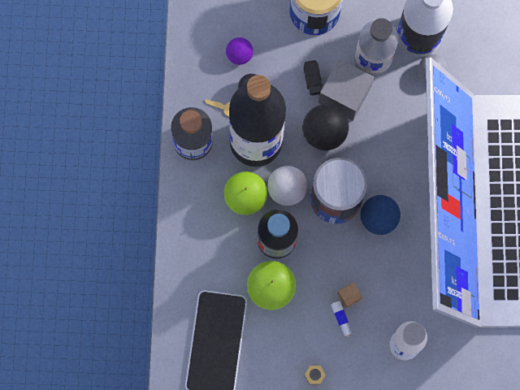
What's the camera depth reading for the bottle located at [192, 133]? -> Roughly 7.6 ft.
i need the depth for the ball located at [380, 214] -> Roughly 7.7 ft.
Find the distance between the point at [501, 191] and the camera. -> Roughly 7.9 ft.
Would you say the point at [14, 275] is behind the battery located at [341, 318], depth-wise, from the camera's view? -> Yep.
